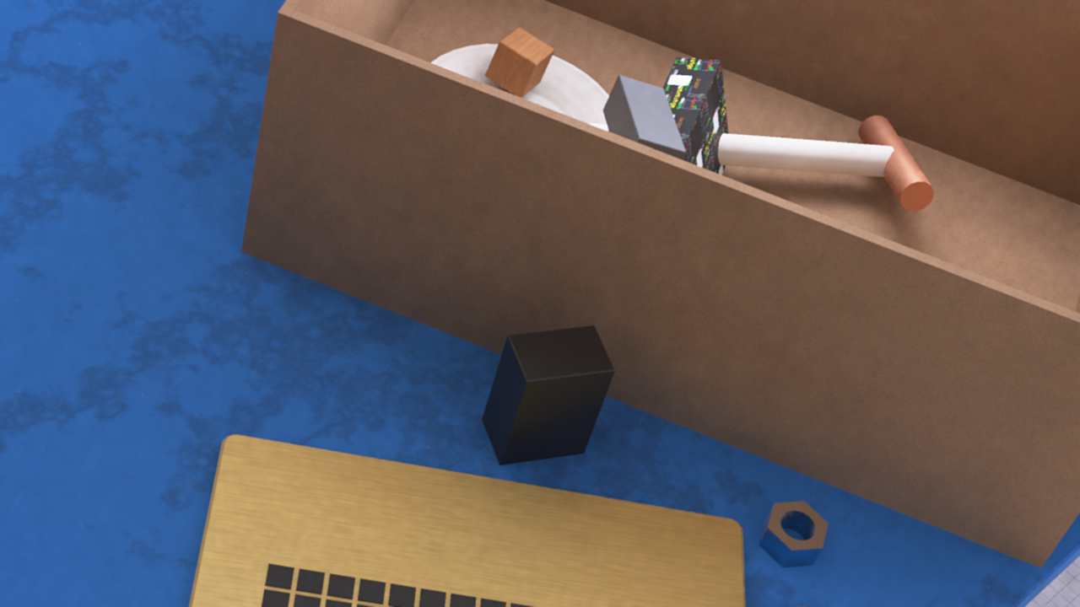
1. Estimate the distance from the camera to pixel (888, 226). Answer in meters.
1.56
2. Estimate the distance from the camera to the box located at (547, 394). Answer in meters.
1.27
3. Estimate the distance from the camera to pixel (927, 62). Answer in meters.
1.58
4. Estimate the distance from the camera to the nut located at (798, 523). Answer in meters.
1.32
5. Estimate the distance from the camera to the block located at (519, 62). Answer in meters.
1.53
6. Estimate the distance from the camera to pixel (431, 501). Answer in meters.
1.27
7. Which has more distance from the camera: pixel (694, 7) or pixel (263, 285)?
pixel (694, 7)
